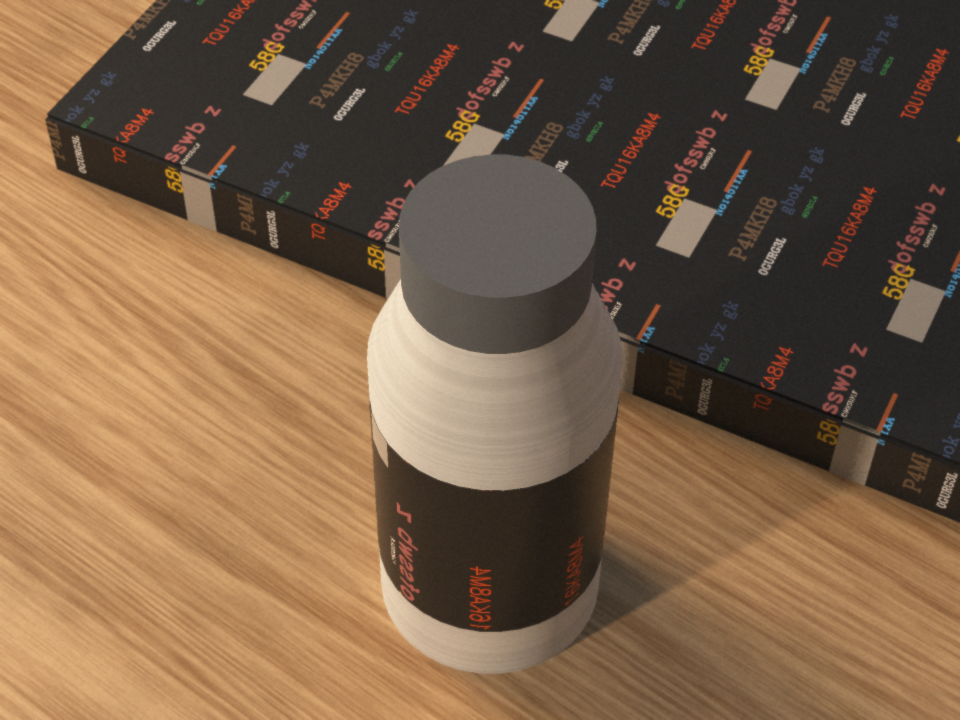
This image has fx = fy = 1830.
Please compute the straight-line distance between the bottle @ <493, 416> and point <868, 390>. I need it in cm. Use a full sentence. The estimated distance from point <868, 390> to the bottle @ <493, 416> is 10.8 centimetres.
Please compute the straight-line distance between point <66, 166> and point <751, 320>. I need it in cm. Use a full sentence. The estimated distance from point <751, 320> to point <66, 166> is 16.2 centimetres.
Please compute the straight-line distance between point <585, 181> and point <503, 27>. I need it in cm. Use a full sentence. The estimated distance from point <503, 27> to point <585, 181> is 5.4 centimetres.
Please compute the straight-line distance between point <477, 520> and point <939, 476>. I need it in cm. Use a full sentence. The estimated distance from point <939, 476> to point <477, 520> is 10.5 centimetres.
Say the depth of the bottle @ <493, 416>. I need it in cm. Use a full sentence. The scene depth at the bottle @ <493, 416> is 28.5 centimetres.
Estimate how far from the lens point <585, 181> is. I need it in cm. Use a full sentence. Point <585, 181> appears at a camera distance of 40.0 centimetres.
